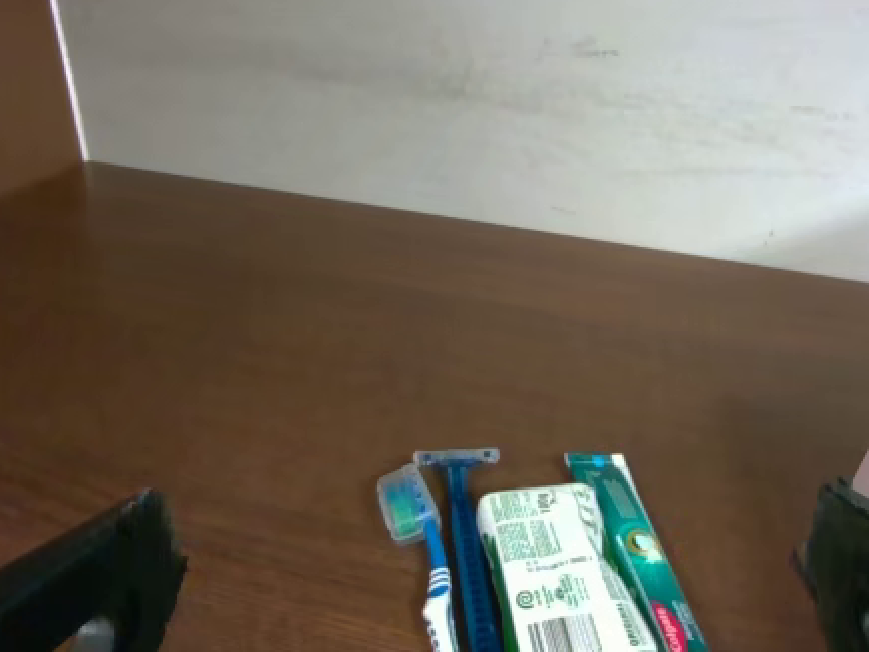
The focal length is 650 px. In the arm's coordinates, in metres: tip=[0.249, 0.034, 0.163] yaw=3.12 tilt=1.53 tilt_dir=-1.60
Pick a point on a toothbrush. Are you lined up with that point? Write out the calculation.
Toothbrush: pixel (408, 508)
Going straight down, the gripper lands: below the image
Offset right in the image ≈ -0.024 m
Offset up in the image ≈ 0.157 m
Image right, in the arm's axes = (cos(yaw), sin(yaw)) = (cos(3.12), sin(3.12)) = (-1.000, 0.022)
Image up, in the arm's axes = (-sin(yaw), cos(yaw)) = (-0.022, -1.000)
Move = offset right · image right + offset up · image up = -0.024 · (-1.000, 0.022) + 0.157 · (-0.022, -1.000) = (0.021, -0.158) m
Target = tip + move = (0.249, 0.034) + (0.021, -0.158) = (0.270, -0.124) m
Distance to move = √(0.021² + (-0.158)²) = 0.159 m
Lined up (within 0.02 m)? 0.159 ≥ 0.02, so no
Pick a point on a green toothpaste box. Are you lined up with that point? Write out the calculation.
Green toothpaste box: pixel (637, 552)
Going straight down, the gripper lands: below the image
Offset right in the image ≈ 0.081 m
Offset up in the image ≈ 0.134 m
Image right, in the arm's axes = (cos(yaw), sin(yaw)) = (cos(3.12), sin(3.12)) = (-1.000, 0.022)
Image up, in the arm's axes = (-sin(yaw), cos(yaw)) = (-0.022, -1.000)
Move = offset right · image right + offset up · image up = 0.081 · (-1.000, 0.022) + 0.134 · (-0.022, -1.000) = (-0.084, -0.132) m
Target = tip + move = (0.249, 0.034) + (-0.084, -0.132) = (0.165, -0.098) m
Distance to move = √((-0.084)² + (-0.132)²) = 0.156 m
Lined up (within 0.02 m)? 0.156 ≥ 0.02, so no
